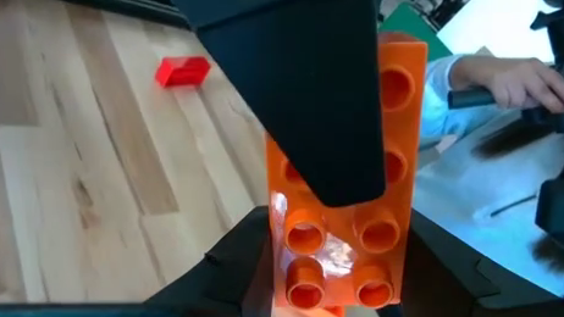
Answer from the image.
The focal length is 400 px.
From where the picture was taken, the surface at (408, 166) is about 80 millimeters away.
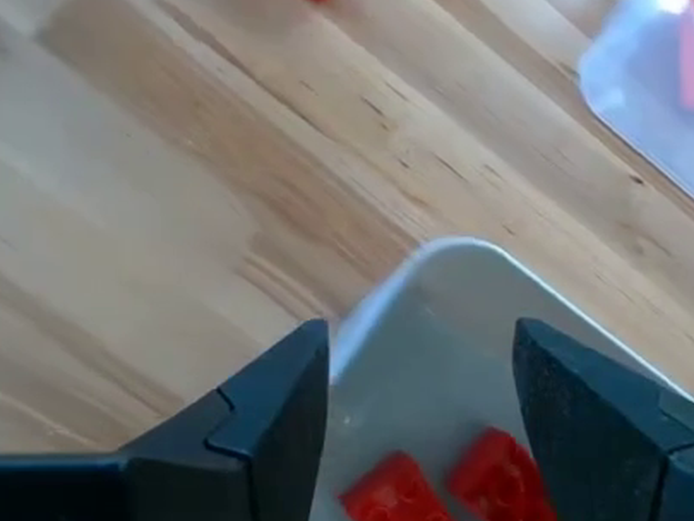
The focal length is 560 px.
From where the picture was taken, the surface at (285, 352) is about 90 millimeters away.
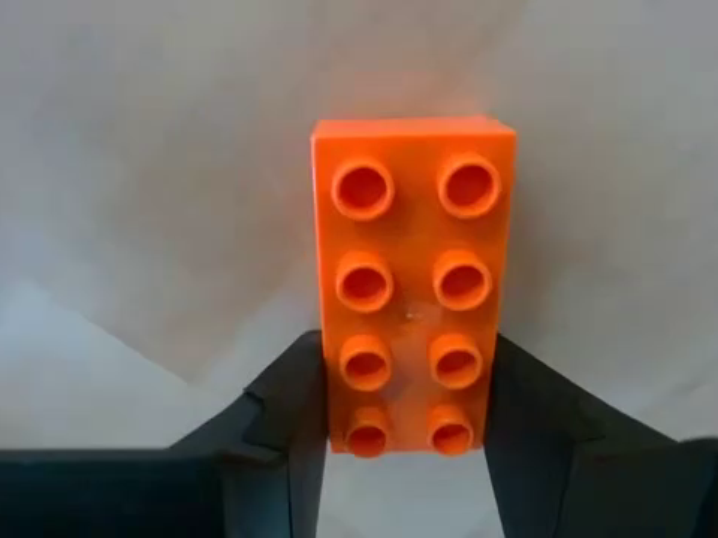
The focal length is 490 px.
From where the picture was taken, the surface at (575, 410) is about 71 millimeters away.
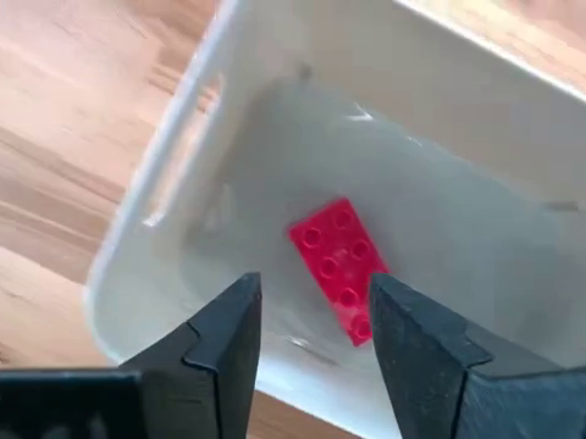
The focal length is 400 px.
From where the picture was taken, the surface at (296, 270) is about 206 millimeters away.
